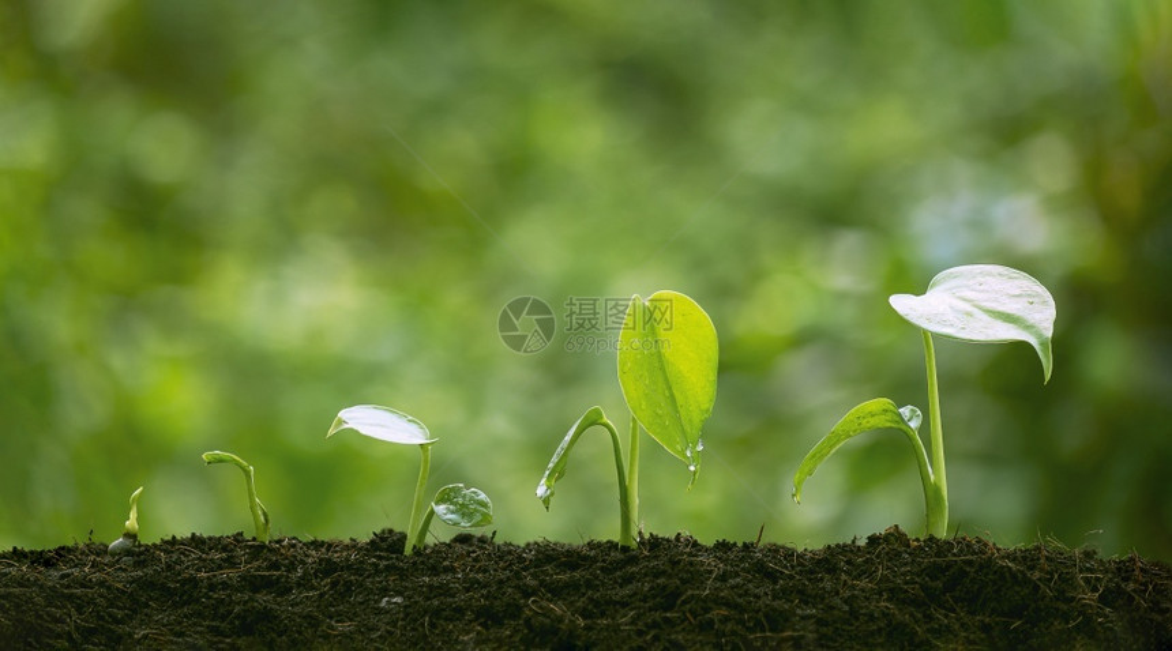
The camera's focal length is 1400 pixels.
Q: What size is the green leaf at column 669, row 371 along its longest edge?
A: Somewhere around 4.0 cm.
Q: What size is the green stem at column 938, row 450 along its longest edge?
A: Somewhere around 4.5 cm.
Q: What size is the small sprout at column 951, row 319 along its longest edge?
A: Somewhere around 6.4 cm.
